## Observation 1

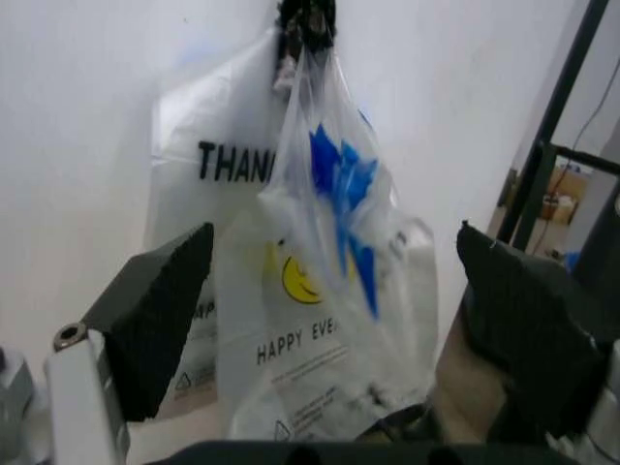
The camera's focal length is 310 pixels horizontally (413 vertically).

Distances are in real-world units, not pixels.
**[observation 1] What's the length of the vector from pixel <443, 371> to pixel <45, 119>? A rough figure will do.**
106 centimetres

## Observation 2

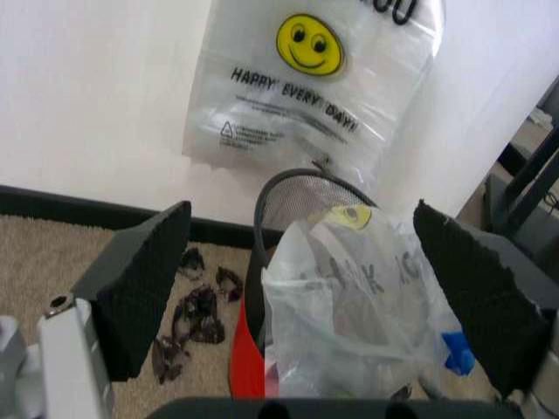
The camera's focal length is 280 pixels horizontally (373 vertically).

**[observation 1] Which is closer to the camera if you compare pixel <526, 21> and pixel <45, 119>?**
pixel <45, 119>

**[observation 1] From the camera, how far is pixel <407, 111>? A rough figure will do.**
48 centimetres

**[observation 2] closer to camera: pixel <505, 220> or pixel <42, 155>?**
pixel <42, 155>

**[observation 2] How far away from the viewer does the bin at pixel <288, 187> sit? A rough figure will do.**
42 centimetres

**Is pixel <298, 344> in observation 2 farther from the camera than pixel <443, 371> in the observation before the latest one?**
no

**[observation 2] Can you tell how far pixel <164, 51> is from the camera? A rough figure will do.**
42 centimetres

